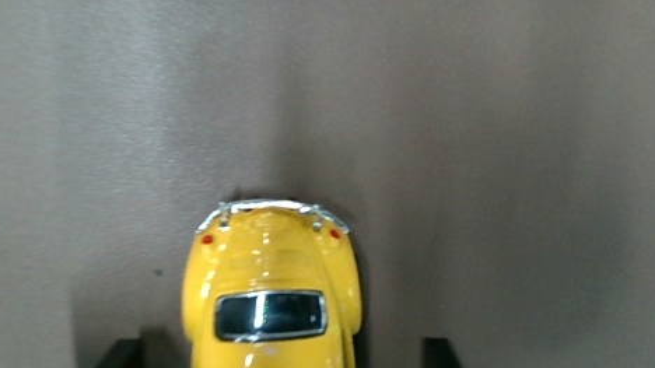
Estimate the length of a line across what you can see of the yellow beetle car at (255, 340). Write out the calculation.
Actual size ~ 3.8 cm
Edges: (189, 341), (352, 339)
Size in the image = sqrt((352 - 189)**2 + (341 - 339)**2) = 163 px
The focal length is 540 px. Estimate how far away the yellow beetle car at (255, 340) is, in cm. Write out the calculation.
Distance = focal length * actual size / size in the image = 540 * 3.8 / 163 = 12.6 cm
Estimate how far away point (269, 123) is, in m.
0.15
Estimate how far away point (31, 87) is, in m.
0.15
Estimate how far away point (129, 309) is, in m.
0.15
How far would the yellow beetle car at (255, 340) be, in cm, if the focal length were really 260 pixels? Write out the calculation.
Distance = focal length * actual size / size in the image = 260 * 3.8 / 163 = 6.1 cm
